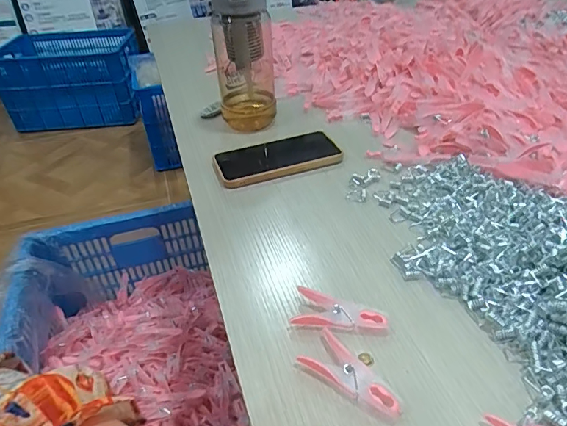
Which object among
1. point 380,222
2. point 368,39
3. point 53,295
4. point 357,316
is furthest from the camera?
point 53,295

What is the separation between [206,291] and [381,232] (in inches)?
26.82

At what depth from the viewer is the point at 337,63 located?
2.469ft

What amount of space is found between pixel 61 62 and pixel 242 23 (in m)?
2.12

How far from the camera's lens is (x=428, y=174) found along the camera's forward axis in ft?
1.65

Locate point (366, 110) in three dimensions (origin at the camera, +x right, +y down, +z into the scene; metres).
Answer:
(0.126, -0.155, 0.642)

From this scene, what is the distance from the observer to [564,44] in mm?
775

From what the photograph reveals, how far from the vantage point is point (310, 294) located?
1.183 feet

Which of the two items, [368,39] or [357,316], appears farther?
[368,39]

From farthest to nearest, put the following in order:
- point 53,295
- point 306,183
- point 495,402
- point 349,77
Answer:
1. point 53,295
2. point 349,77
3. point 306,183
4. point 495,402

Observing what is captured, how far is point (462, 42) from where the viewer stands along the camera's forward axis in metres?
0.71

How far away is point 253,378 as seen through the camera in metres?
0.31

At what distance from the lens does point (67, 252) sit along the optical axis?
3.329 feet

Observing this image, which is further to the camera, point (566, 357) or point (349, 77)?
point (349, 77)

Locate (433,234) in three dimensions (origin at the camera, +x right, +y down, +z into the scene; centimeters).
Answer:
(15.0, 2.2, 42.2)

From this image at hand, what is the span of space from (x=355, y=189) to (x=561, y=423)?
0.29m

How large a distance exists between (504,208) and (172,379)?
593 mm

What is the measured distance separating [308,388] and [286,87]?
0.54 meters

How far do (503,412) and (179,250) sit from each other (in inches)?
36.82

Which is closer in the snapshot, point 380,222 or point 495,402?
point 495,402

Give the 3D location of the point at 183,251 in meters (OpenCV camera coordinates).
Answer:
(-0.266, 0.102, 1.125)

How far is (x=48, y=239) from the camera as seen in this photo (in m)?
0.98

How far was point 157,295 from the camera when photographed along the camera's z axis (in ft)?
3.54
